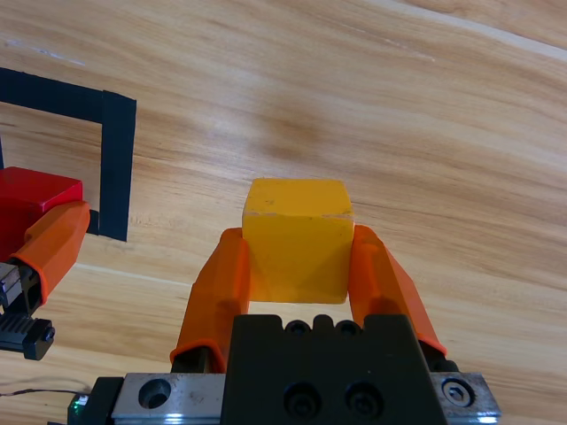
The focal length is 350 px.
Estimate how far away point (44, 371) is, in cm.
31.1
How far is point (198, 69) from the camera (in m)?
0.202
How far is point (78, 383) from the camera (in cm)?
31.9
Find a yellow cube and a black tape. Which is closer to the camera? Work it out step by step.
Yellow cube: at (298, 221), depth ≈ 12.6 cm
Black tape: at (111, 110), depth ≈ 21.1 cm
Compare the depths: 12.6 < 21.1
Answer: yellow cube
